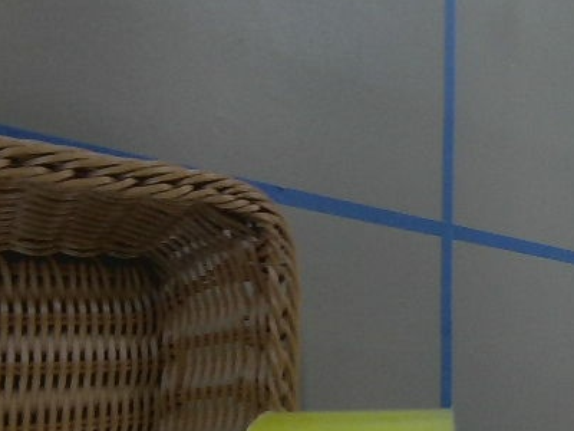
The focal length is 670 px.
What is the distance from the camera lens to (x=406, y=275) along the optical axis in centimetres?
42.1

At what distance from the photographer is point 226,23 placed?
0.37 metres

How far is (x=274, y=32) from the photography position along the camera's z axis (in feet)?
1.27

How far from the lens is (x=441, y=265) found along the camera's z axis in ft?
1.44

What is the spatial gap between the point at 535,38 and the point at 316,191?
0.26 meters

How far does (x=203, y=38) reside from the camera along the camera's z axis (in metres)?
0.36

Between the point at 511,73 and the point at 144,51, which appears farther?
the point at 511,73

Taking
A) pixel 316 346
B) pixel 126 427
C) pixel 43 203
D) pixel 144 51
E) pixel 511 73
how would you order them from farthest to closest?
pixel 511 73 > pixel 316 346 > pixel 144 51 > pixel 126 427 > pixel 43 203

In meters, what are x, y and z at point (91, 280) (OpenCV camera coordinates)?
(-0.085, 0.028, 0.287)

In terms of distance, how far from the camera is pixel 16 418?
0.26 meters

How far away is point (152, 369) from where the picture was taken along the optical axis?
0.30 meters

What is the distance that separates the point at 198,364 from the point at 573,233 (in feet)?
1.18

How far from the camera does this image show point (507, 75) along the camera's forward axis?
0.51 metres

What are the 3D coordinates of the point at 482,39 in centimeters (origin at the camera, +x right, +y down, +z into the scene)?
(14.2, -12.7, 49.4)

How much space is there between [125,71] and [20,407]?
16.5 centimetres

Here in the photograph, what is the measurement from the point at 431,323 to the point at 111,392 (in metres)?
0.22

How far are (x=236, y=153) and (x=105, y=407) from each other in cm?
14.9

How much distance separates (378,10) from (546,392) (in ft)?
0.97

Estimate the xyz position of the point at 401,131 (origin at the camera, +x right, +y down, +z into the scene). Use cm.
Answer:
(7.3, -5.4, 43.5)

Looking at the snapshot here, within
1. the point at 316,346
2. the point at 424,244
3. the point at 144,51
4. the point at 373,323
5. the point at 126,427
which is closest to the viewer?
the point at 126,427

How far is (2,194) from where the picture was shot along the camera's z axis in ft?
0.77

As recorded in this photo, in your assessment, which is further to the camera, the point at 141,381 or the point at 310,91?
the point at 310,91

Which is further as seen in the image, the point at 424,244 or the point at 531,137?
the point at 531,137
